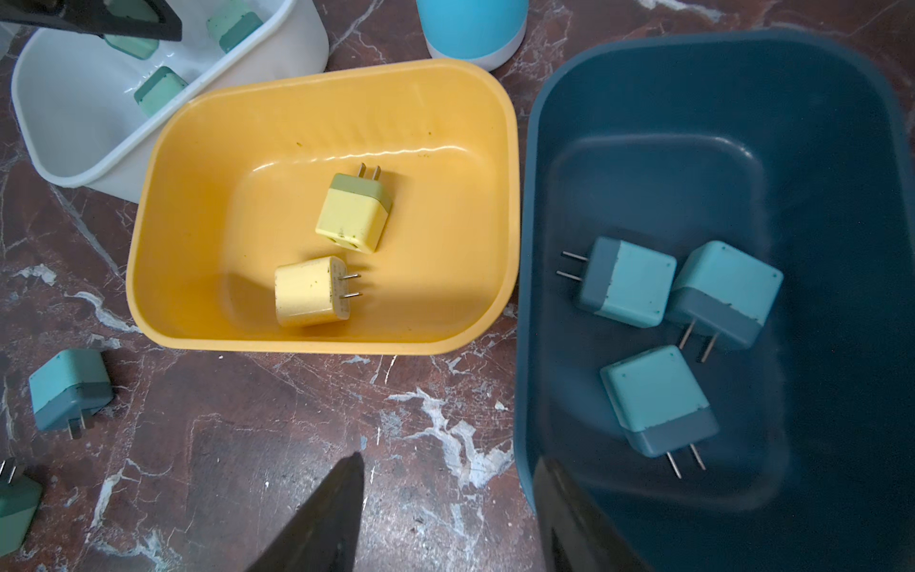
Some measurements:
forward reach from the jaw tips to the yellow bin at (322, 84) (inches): 6.9
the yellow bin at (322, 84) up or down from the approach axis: up
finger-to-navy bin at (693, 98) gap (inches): 9.4
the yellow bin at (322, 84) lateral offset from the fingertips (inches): left: 3.2
